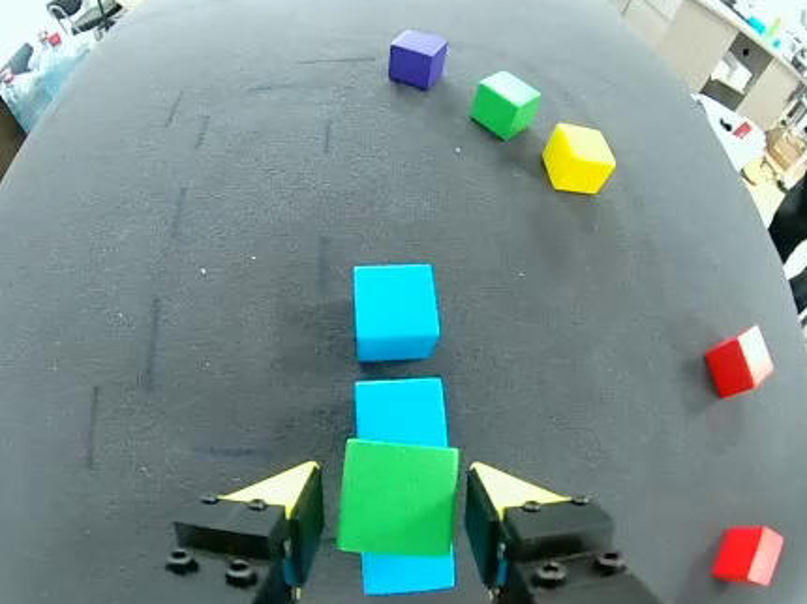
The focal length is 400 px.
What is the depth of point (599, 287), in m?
0.192
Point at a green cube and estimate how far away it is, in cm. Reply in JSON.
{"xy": [398, 488], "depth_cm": 9.2}
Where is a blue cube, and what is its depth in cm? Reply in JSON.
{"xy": [398, 329], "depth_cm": 14.4}
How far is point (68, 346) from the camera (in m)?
0.158
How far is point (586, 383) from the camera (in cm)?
17.2
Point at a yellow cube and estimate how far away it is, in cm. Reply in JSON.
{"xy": [577, 156], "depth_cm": 18.8}
